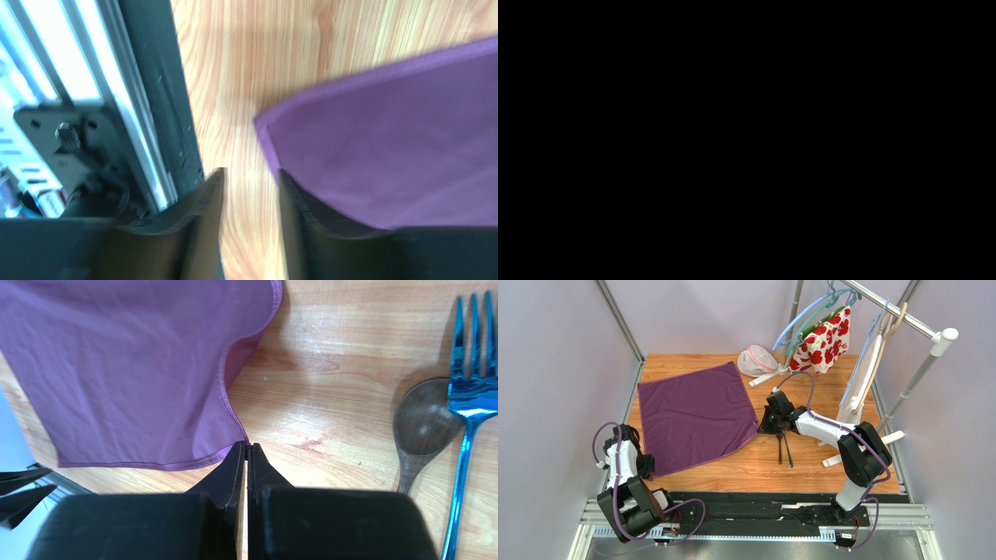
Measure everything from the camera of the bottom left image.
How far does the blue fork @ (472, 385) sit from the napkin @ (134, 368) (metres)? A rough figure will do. 0.27 metres.
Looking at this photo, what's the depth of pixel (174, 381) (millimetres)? 242 millimetres.
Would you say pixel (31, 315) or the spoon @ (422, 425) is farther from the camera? Pixel (31, 315).
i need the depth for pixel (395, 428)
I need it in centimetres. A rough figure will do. 15 centimetres.
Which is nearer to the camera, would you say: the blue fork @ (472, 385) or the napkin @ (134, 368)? The blue fork.
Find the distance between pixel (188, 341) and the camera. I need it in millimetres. 213 millimetres.
